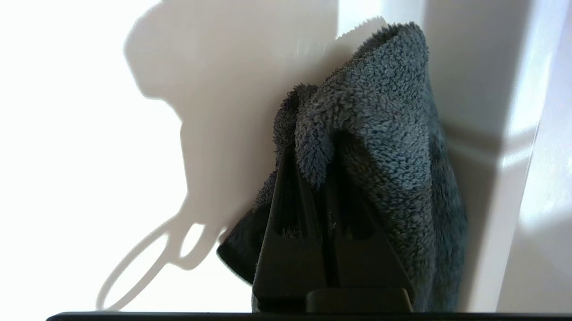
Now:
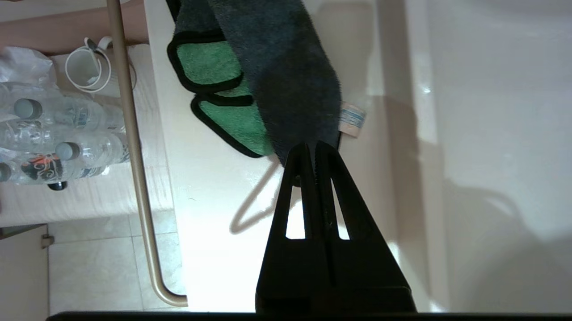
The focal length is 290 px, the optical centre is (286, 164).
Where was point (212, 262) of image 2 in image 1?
[63, 263]
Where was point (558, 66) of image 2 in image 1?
out of view
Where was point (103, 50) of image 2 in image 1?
out of view
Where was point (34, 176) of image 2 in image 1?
out of view
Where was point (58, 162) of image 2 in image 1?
out of view
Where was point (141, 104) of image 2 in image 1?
out of view
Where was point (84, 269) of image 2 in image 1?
out of view
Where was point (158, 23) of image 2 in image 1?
out of view
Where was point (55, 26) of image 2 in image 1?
out of view
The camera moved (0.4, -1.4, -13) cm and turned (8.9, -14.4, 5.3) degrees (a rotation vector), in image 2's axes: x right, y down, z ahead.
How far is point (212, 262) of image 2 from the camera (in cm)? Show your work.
Same point in image 1: (63, 263)
Lens distortion: small
Without the rotation = (63, 263) rotated by (-8.9, 14.4, -5.3) degrees = (162, 314)
Parallax in y = 314 - 262 = 52 px
Pixels from centre = 314 - 164 = 150 px
Depth = (focal length × move down - pixels from centre × move ahead) / parallax = (290 × (-1.4) - 150 × (-13)) / 52 = (-406 - (-1950)) / 52 = 1544 / 52 = 29.7 cm
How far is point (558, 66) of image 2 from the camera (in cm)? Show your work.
Same point in image 1: out of view, so can't triangulate
Estimated depth ≈ 30.6 cm
